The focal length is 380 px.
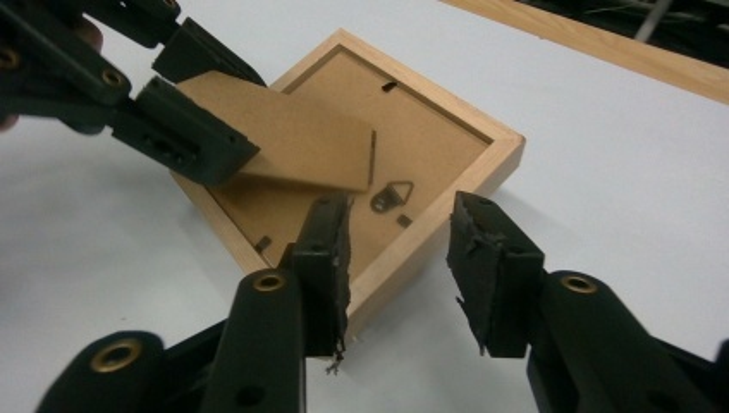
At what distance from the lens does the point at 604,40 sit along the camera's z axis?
1.178 ft

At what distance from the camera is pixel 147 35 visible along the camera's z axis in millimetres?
141

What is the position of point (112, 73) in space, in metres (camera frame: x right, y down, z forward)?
(-0.067, -0.036, 0.100)

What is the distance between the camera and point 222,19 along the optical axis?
344mm

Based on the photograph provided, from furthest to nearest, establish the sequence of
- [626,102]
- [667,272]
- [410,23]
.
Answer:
[410,23], [626,102], [667,272]

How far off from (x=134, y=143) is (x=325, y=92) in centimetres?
10.2

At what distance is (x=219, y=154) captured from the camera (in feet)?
0.402

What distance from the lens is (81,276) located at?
18.2 cm

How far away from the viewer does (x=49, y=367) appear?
0.156 metres

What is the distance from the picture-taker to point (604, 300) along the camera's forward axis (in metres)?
0.065

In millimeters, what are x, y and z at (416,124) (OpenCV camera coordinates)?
(24, -37, 172)

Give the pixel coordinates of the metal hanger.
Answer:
(391, 193)

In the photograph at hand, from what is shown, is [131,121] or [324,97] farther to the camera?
[324,97]

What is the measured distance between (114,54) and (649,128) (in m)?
0.410

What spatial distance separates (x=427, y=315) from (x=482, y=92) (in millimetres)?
179

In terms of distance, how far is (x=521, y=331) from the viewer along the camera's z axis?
76 millimetres

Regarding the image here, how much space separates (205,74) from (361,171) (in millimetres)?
74

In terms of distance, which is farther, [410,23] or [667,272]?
[410,23]
